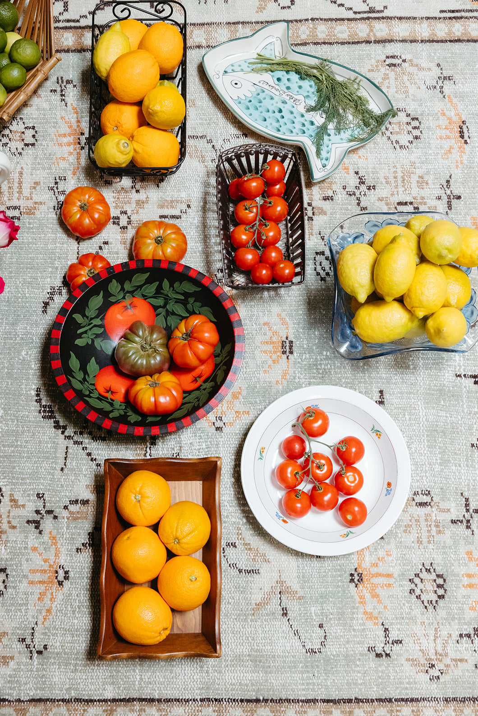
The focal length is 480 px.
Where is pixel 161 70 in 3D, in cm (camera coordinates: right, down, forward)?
(-18, -65, 108)

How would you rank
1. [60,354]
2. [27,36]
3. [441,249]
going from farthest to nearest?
[27,36] > [60,354] > [441,249]

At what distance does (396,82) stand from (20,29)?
93 cm

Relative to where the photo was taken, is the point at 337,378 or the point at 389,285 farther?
the point at 337,378

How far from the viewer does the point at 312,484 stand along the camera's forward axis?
1.05 m

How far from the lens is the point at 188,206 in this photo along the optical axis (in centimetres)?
115

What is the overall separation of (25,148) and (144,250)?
1.43 feet

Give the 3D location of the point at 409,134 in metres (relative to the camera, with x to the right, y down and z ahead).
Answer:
(0.42, -0.56, 1.18)

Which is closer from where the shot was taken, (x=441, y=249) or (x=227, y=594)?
(x=441, y=249)

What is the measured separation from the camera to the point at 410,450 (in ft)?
3.58

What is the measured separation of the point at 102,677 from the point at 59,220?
1.03 m

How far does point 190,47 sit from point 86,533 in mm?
1196

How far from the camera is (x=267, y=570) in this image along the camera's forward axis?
104 cm

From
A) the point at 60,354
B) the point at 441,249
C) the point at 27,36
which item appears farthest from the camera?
the point at 27,36

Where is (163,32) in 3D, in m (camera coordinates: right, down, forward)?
(-0.16, -0.70, 1.02)

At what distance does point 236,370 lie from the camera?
94 cm

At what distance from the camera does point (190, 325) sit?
0.96 m

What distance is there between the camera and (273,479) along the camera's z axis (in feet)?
3.43

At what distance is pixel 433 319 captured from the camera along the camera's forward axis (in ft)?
2.73

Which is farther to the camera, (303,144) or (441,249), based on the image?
(303,144)

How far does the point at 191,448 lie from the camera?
3.52 feet

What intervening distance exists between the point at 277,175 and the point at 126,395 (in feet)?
1.92

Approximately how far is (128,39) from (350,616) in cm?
135
